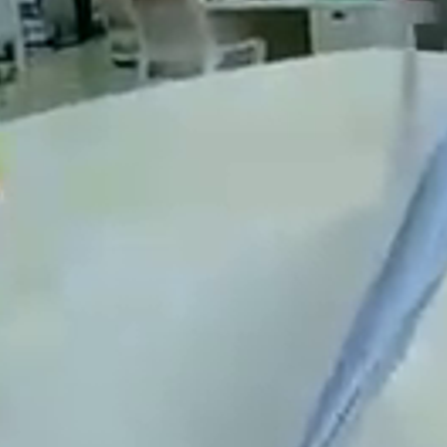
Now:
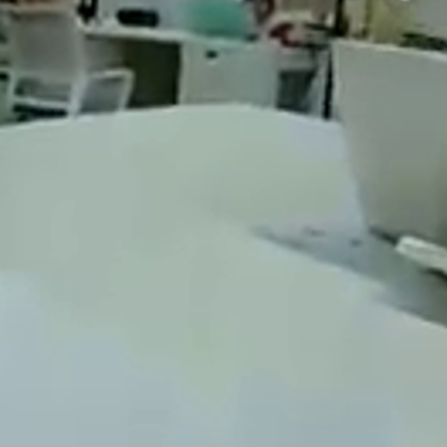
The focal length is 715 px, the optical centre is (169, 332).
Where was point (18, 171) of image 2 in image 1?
[144, 129]
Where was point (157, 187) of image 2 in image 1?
[299, 129]
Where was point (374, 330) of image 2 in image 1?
out of view
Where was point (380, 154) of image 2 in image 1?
out of view
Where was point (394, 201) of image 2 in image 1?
out of view
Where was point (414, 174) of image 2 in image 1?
out of view
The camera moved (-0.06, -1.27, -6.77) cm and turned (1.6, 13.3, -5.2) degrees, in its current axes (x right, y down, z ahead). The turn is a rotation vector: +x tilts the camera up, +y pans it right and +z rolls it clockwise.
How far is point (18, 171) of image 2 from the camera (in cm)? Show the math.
Match in image 1: (144, 129)
Lens distortion: too large to triangulate
Depth by eye ≈ 63.0 cm
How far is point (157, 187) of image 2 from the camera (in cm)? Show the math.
Match in image 1: (299, 129)
Lens distortion: too large to triangulate
Depth by eye ≈ 61.2 cm
